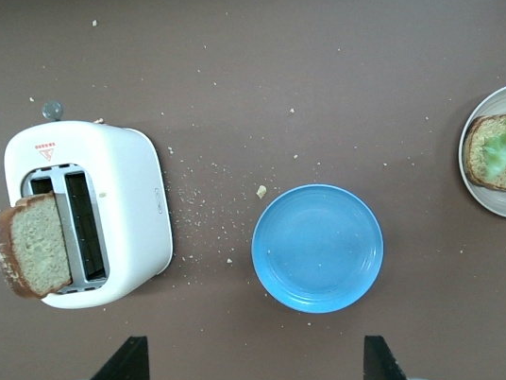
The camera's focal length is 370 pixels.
If a perception system reported the toaster's side relative to the gripper in the camera view without error, which side would it report, right or left?
Answer:
left
Is the gripper's horizontal pixel coordinate smaller or larger than the toaster's, when x is measured from the right edge of the camera image?
Answer:
smaller
